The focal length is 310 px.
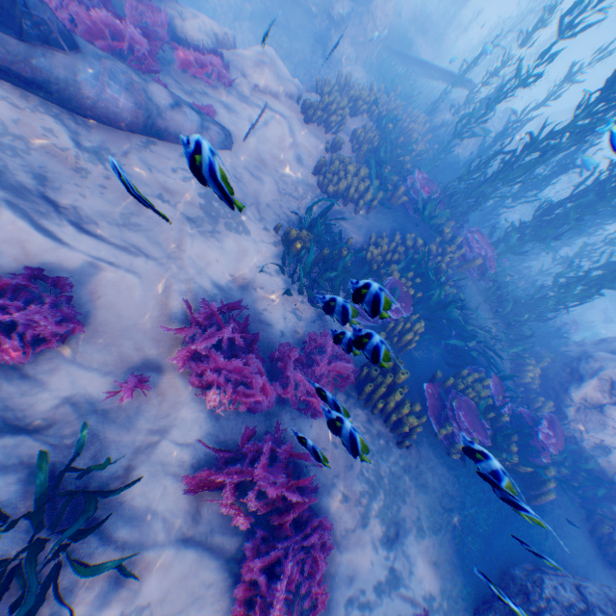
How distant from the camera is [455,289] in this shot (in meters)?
7.88

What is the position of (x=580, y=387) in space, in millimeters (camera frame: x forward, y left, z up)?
(7836, -6942, -2020)

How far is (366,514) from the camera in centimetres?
457

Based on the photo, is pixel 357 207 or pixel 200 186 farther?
pixel 357 207

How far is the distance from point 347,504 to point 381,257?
5.41m

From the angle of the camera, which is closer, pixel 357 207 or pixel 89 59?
pixel 89 59

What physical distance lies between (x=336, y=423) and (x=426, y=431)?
3.65 m

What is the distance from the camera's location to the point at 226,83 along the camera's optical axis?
25.6 ft

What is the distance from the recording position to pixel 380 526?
4.59m

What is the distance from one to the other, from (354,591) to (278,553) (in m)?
1.24

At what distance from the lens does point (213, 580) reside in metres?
3.55

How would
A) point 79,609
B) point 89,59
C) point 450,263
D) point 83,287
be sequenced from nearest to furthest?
point 79,609 → point 83,287 → point 89,59 → point 450,263

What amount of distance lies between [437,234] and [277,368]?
6110 millimetres

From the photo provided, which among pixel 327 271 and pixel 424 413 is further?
pixel 327 271

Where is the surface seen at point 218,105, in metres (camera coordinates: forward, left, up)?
(7.53, 2.18, 4.95)

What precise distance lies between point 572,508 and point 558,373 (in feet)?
11.5

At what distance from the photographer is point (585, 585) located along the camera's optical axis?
16.0 feet

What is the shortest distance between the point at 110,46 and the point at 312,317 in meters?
6.77

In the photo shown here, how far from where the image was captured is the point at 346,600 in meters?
3.89

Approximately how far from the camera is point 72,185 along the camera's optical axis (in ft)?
16.1

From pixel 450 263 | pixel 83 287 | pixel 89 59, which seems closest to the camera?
pixel 83 287

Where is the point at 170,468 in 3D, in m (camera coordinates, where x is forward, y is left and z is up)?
(3.96, 1.76, -2.06)

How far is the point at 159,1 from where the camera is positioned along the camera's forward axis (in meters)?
8.26
